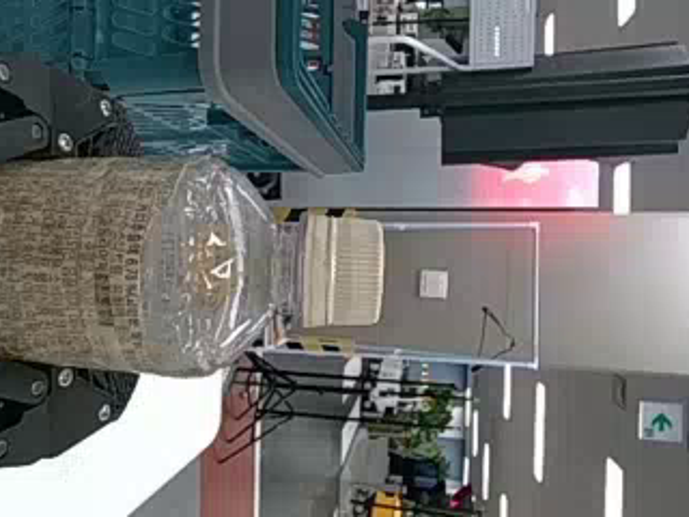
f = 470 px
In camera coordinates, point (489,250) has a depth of 7.2 ft.
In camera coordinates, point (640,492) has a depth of 11.5 ft.
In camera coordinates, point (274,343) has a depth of 6.8 ft.
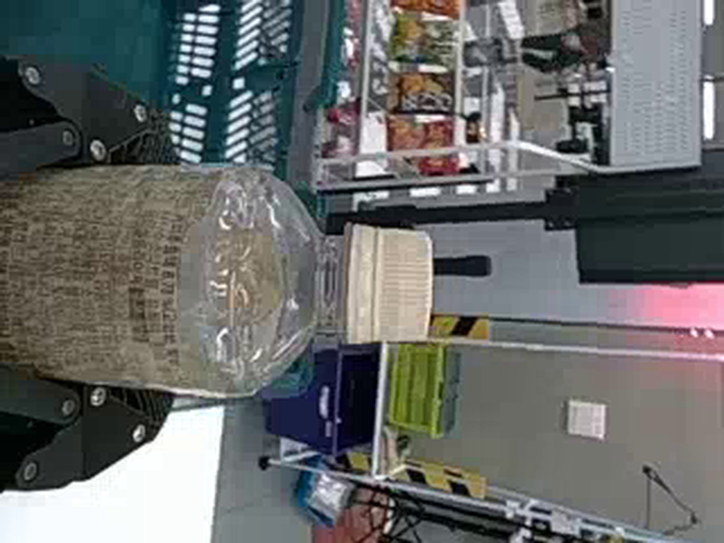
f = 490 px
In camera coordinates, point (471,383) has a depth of 6.9 ft.
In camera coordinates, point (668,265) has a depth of 4.0 ft.
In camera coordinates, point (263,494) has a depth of 7.0 ft.
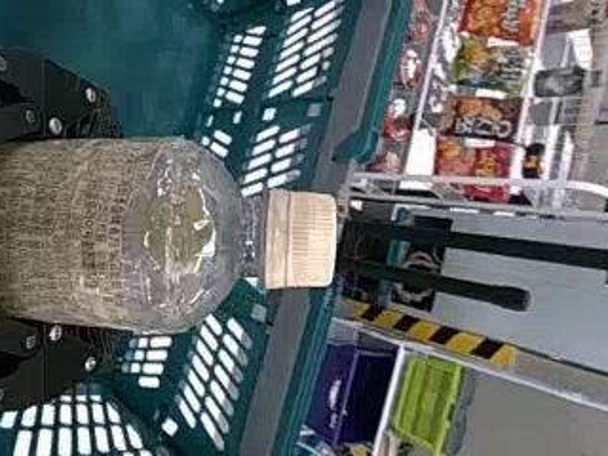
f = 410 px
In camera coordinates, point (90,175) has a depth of 0.4 ft.
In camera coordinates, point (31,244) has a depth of 0.4 ft.
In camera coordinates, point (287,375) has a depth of 0.9 ft.
